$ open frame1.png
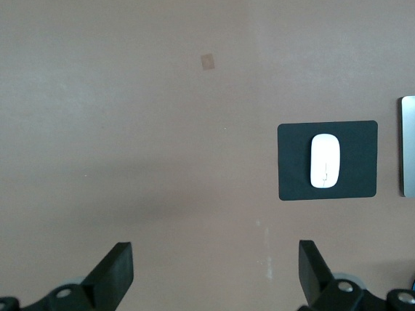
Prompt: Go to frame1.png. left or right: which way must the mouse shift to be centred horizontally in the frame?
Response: Left.

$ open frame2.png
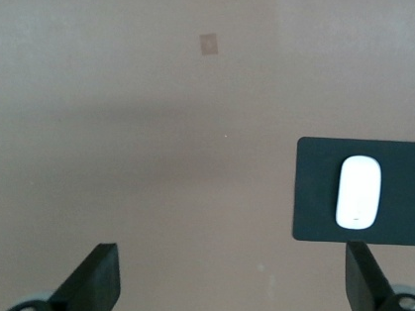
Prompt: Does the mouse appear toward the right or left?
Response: Right.

